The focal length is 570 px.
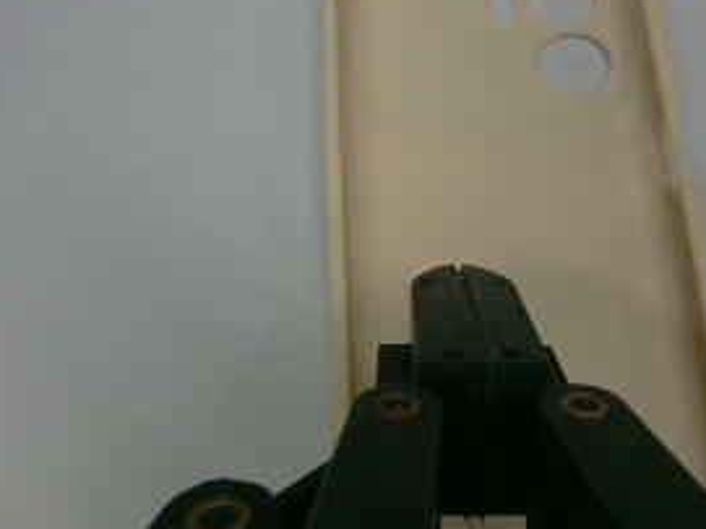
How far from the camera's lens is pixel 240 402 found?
0.415 feet

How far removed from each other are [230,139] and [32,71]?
6.3 centimetres

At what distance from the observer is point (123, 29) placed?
6.47 inches

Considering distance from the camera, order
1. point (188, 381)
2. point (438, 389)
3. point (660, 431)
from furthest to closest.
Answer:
point (188, 381), point (660, 431), point (438, 389)

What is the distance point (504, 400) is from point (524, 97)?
90 mm

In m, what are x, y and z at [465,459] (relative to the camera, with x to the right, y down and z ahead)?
(0.015, 0.026, 0.075)

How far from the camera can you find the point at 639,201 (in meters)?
0.124

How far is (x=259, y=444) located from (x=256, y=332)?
0.025 m

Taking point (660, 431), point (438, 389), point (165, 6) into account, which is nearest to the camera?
point (438, 389)

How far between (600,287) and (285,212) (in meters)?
0.075

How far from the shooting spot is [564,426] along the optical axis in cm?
6.4

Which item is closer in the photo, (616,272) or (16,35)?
(616,272)

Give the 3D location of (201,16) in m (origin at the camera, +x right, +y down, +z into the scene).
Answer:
(-0.041, -0.068, 0.161)

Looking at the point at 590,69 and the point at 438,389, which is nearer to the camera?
the point at 438,389

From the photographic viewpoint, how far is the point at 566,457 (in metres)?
0.060

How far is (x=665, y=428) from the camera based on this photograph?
0.358ft

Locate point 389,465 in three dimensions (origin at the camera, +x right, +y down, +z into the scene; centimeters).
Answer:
(0.4, 2.1, 5.9)

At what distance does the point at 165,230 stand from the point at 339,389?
5.8 centimetres

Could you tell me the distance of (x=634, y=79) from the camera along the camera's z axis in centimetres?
13.3

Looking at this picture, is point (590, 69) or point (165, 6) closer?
point (590, 69)

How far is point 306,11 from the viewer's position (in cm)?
15.6

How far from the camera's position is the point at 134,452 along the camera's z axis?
12.7cm
